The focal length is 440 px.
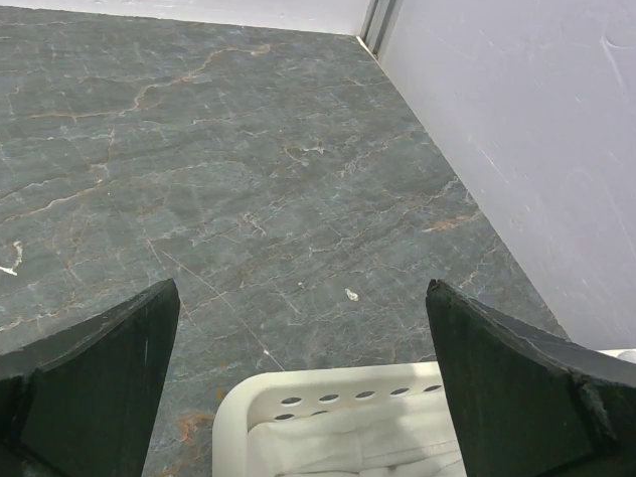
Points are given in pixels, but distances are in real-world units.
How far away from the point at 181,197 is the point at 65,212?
7.4cm

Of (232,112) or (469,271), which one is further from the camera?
(232,112)

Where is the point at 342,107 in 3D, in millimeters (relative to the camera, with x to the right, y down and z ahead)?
(24, -131, 436)

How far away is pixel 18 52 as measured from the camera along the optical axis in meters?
0.376

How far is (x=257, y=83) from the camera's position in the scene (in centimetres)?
42.9

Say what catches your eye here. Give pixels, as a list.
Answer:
- white perforated basket (326, 404)

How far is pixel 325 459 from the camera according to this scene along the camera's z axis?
0.212 metres

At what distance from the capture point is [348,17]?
21.81 inches

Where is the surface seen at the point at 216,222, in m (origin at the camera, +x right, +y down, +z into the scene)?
(-0.070, -0.011, 0.300)

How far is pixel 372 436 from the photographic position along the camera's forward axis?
0.222 m

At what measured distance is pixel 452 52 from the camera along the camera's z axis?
0.441m

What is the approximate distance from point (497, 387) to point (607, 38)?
0.307 metres

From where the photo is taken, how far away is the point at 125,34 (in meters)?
0.434

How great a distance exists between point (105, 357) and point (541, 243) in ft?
1.163

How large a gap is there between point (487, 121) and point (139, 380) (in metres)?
0.386

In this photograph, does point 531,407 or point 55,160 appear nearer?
point 531,407

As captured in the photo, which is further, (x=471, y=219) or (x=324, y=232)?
(x=471, y=219)

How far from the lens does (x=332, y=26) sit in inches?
21.81
